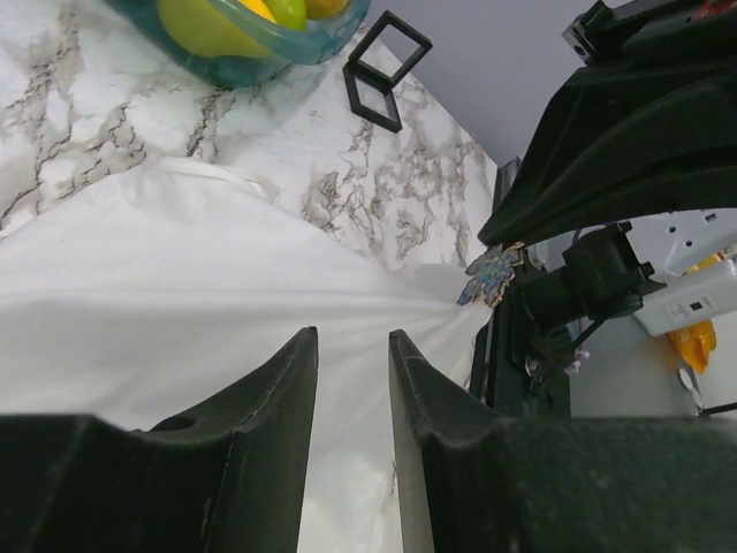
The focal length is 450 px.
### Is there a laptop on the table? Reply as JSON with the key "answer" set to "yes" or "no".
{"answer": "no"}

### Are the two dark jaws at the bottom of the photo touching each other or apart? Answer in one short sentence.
The two jaws are apart, with a gap between their tips.

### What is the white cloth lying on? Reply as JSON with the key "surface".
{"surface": "marble-patterned tabletop"}

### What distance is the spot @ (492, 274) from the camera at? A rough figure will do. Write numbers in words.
twenty centimetres

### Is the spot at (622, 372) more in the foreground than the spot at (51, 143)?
nope

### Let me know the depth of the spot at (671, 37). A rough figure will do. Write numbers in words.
thirteen centimetres

